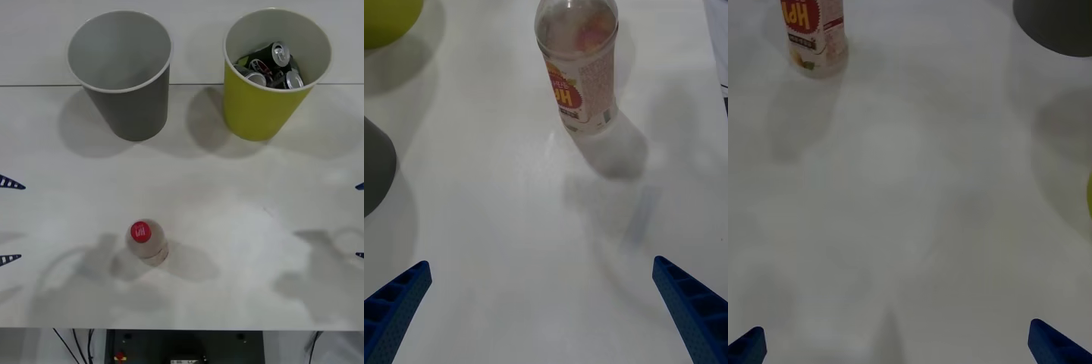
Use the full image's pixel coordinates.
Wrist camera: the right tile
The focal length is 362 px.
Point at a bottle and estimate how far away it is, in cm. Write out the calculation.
Position in the image: (809, 15)
Edges: (781, 8), (842, 4)
Size in the image = √((842 − 781)² + (8 − 4)²) = 61 px
Physical size ≈ 5.9 cm
Depth = focal length × physical size / size in the image = 362 × 5.9 / 61 = 35.0 cm
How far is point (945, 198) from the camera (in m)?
0.367
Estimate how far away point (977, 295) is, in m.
0.335
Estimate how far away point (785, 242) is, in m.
0.328
